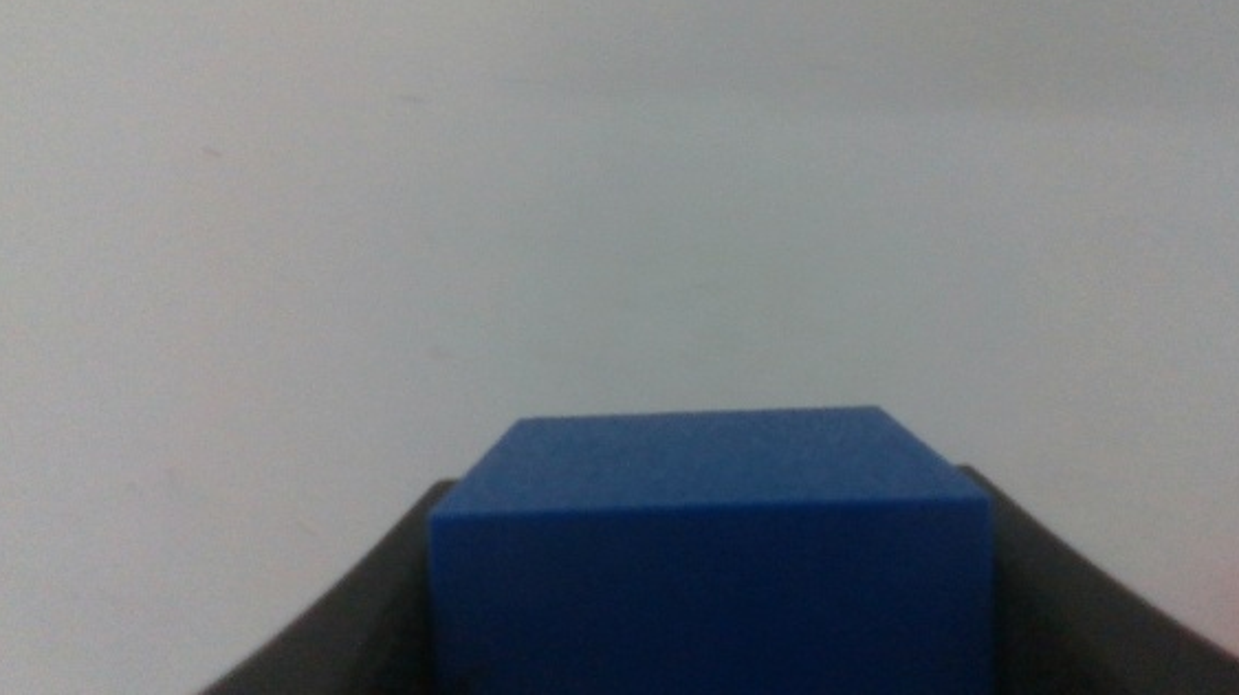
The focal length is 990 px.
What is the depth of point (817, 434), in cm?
14.4
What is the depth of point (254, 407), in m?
0.27
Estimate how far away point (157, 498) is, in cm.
26.7
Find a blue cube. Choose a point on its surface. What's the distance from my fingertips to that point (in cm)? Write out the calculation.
Where the fingertips would meet: pixel (726, 543), depth ≈ 11.9 cm
Blue cube: pixel (716, 553), depth ≈ 9.3 cm
Ahead = object depth - fingertip depth = 9.3 - 11.9 = -2.6 cm
Right of the fingertips ≈ -0.2 cm
Down from the fingertips ≈ -0.5 cm
Straight-line distance = sqrt(ahead^2 + right^2 + down^2) = sqrt((-2.6)^2 + (-0.2)^2 + (-0.5)^2) = 2.7 cm
